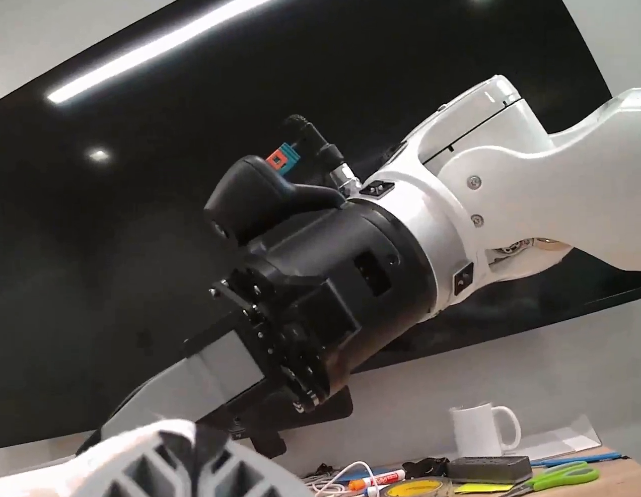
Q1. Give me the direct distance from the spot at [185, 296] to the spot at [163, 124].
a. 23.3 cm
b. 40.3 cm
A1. b

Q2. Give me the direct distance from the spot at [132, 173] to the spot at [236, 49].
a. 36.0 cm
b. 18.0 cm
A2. a

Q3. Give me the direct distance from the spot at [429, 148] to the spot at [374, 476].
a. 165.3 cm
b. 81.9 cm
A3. b

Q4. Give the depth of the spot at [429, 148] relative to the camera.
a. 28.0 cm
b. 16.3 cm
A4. a

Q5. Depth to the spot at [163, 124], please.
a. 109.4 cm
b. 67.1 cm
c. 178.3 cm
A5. a

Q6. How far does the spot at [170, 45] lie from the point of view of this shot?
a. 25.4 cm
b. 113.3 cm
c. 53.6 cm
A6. b

